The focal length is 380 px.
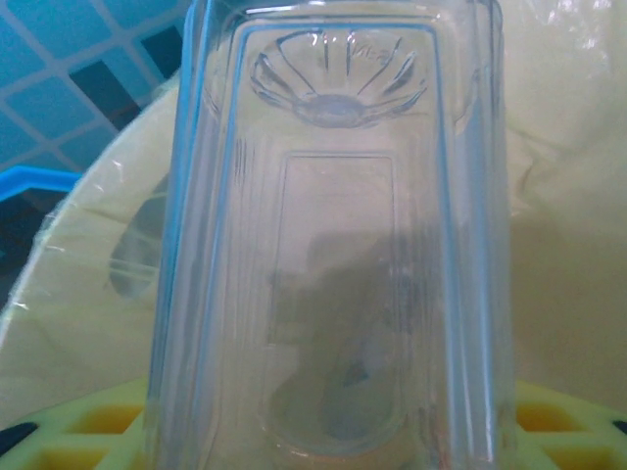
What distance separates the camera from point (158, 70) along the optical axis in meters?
0.214

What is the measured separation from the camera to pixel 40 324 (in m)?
0.127

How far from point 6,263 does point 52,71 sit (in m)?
0.166

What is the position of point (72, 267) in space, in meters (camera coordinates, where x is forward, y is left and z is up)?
(0.141, 0.090, -0.011)

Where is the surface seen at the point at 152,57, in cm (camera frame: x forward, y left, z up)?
(20.7, 8.9, 9.9)

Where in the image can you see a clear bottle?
(333, 245)

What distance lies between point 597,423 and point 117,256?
0.529 feet

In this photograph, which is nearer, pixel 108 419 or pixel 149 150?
pixel 108 419

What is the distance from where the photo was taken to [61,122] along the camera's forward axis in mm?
219

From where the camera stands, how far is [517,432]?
0.201 feet

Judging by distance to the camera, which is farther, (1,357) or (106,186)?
(106,186)

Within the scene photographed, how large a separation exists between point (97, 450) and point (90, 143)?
22.5 centimetres

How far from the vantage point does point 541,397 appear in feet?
0.228

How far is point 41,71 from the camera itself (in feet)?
0.642

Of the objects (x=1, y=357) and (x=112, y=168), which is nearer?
(x=1, y=357)

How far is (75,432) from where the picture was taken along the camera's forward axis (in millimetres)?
61

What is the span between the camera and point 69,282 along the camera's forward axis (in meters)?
0.139
